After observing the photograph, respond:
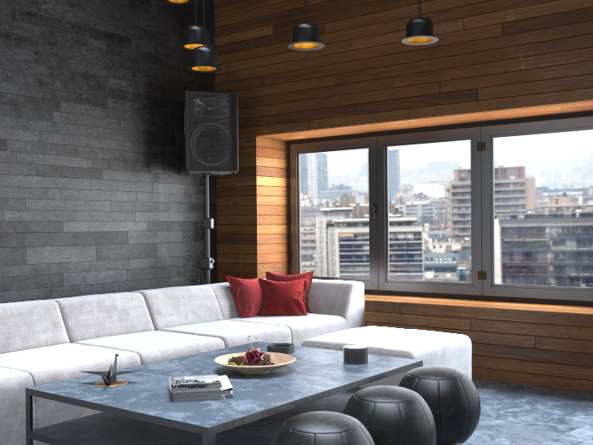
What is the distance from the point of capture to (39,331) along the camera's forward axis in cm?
438

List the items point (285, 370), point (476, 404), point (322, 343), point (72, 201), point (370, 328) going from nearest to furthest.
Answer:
point (476, 404), point (285, 370), point (322, 343), point (370, 328), point (72, 201)

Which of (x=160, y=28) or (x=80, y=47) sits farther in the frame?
(x=160, y=28)

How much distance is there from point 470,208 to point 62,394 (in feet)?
12.5

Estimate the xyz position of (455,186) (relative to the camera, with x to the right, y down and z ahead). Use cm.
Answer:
(130, -29, 605)

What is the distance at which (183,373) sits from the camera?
3.55 meters

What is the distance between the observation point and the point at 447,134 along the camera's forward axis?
6071mm

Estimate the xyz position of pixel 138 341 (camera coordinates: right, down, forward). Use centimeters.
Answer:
(-96, 72, 448)

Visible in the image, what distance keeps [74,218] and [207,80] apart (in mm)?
1975

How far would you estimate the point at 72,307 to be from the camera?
4.64 meters

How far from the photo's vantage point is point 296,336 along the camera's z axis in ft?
17.2

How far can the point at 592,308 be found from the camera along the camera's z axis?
5.27m

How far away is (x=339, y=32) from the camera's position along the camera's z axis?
20.2 feet

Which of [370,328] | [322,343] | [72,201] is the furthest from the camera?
[72,201]

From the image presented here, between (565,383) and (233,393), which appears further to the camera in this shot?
(565,383)

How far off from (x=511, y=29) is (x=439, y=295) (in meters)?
2.17

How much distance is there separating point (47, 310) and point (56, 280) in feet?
3.83

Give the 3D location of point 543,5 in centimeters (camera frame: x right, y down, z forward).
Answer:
(171, -150, 514)

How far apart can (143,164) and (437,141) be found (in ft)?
8.16

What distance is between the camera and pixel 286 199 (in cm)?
707

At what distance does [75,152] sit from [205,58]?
2029 millimetres

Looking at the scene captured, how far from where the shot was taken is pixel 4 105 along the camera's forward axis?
5292 millimetres

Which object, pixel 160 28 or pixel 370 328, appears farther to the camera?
pixel 160 28
